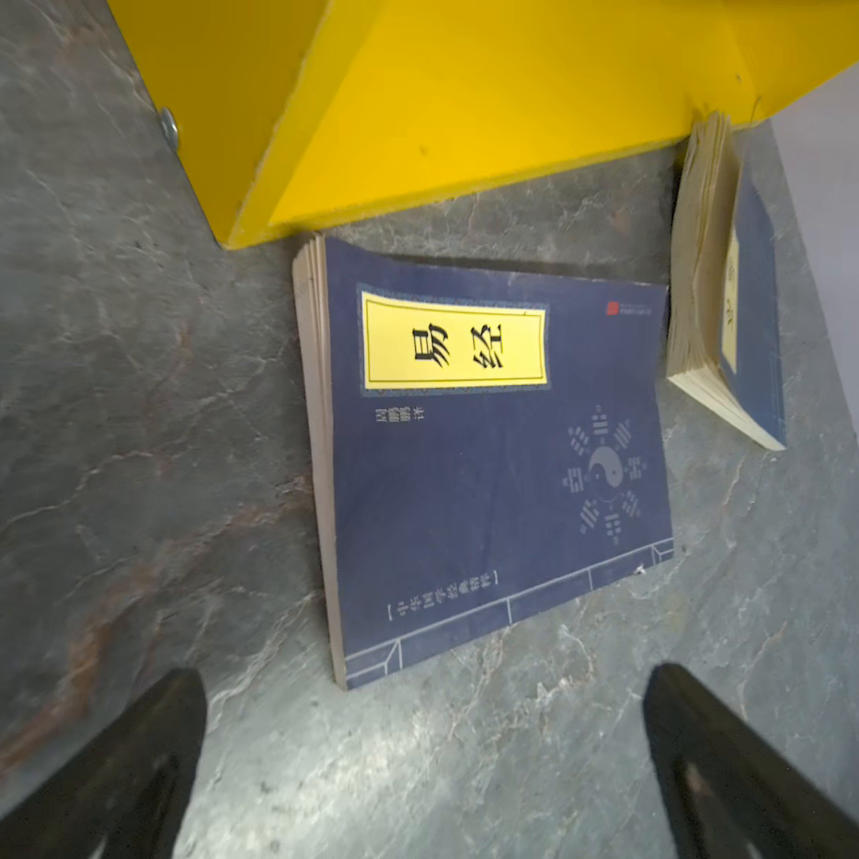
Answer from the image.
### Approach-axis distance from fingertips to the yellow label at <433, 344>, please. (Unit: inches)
Estimated 4.5 in.

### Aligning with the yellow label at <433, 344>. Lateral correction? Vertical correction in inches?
Go 0.3 in to the right and 1.2 in up.

